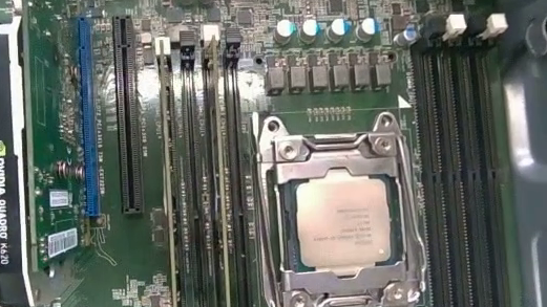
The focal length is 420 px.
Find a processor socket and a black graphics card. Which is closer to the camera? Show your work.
Processor socket: at (340, 221), depth ≈ 19.1 cm
Black graphics card: at (4, 162), depth ≈ 12.2 cm
Depths: 12.2 < 19.1
Closer to the camera: black graphics card
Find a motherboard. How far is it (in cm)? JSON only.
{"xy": [142, 269], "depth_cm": 19.1}
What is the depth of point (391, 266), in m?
0.192
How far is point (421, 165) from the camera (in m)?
0.203
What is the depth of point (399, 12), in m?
0.205
